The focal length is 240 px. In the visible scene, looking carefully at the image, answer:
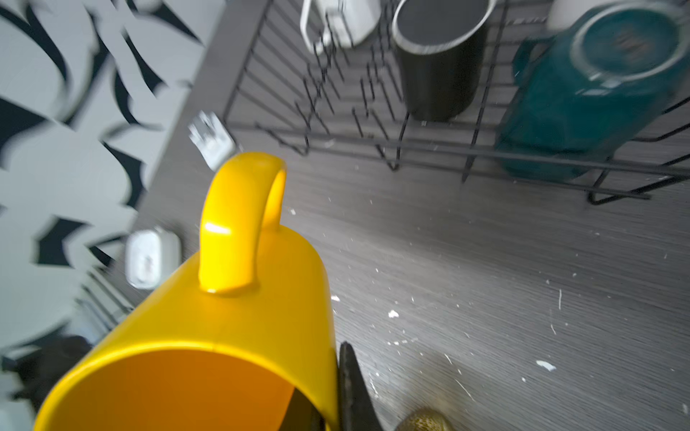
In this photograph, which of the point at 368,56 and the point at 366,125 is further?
the point at 368,56

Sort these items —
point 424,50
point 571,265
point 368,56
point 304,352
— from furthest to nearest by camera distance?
point 368,56 > point 571,265 > point 424,50 > point 304,352

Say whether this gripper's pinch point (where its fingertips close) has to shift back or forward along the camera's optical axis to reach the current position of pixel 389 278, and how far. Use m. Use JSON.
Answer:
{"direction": "forward", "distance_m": 0.195}

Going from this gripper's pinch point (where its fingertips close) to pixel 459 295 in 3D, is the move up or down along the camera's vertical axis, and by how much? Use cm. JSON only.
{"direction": "down", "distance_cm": 2.7}

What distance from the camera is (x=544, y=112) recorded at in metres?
0.166

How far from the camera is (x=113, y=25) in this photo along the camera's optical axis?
0.492 metres

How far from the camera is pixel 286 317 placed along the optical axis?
74mm

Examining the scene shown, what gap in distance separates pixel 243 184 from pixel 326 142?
32.0 cm

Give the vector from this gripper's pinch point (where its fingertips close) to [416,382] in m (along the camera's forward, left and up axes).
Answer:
(0.159, -0.093, -0.111)

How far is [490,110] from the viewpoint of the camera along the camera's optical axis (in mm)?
287

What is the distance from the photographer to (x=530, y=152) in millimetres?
198

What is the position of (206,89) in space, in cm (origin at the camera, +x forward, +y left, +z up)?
(54.7, 27.9, 27.3)

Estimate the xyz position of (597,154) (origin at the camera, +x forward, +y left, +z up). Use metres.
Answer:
(0.177, -0.196, 0.043)

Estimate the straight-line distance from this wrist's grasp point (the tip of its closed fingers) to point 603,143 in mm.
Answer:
224

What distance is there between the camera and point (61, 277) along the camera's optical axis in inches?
20.77

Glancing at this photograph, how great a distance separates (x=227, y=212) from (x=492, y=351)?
27.9 centimetres

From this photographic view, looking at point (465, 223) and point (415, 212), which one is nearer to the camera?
point (465, 223)

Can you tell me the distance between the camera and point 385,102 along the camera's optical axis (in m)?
0.346

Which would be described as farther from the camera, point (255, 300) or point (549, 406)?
point (549, 406)

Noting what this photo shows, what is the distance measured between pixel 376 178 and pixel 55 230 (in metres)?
0.657

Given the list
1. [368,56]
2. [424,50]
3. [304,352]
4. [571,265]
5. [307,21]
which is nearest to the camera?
[304,352]

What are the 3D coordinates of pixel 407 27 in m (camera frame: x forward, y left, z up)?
(0.216, -0.070, 0.160)

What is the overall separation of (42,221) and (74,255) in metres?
0.091

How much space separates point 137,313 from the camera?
0.066 metres

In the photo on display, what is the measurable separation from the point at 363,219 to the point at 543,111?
199 millimetres

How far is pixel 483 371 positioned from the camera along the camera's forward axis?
23.3 cm

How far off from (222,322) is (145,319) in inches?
0.77
